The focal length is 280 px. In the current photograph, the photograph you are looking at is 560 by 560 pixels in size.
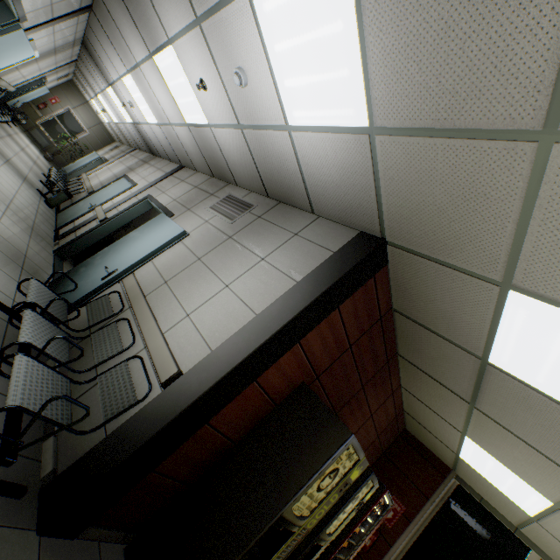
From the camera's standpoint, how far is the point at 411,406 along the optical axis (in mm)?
4746

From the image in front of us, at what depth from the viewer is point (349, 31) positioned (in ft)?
5.47

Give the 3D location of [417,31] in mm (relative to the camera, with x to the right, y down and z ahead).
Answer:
(691, -1243, 1403)

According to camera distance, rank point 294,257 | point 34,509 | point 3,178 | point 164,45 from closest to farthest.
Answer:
point 34,509
point 294,257
point 164,45
point 3,178

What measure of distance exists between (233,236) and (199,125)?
7.23 ft

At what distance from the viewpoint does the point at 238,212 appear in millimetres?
4078

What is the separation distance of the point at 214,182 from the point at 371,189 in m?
3.79

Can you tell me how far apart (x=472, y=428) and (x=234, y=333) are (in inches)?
132

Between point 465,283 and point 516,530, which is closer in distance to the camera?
point 465,283

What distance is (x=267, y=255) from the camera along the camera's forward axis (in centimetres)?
308

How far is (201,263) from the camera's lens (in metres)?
3.43

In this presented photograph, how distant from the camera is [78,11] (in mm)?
4852

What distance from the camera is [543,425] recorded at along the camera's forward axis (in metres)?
2.46

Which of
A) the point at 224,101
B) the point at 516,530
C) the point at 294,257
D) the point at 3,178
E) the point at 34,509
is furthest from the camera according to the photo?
the point at 3,178

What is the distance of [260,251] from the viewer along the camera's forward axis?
3189 mm

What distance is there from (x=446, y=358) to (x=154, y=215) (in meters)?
6.74

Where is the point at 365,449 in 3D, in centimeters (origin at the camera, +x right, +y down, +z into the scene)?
(150, 298, 493)

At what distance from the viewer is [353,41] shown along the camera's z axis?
168 cm

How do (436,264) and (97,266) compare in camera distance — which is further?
(97,266)

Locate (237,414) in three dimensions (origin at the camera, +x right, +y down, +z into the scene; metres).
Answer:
(-0.37, 1.18, 2.45)

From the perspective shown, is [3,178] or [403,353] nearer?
[403,353]

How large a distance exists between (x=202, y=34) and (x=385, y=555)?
7743 mm

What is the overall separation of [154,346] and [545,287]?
2.96 m
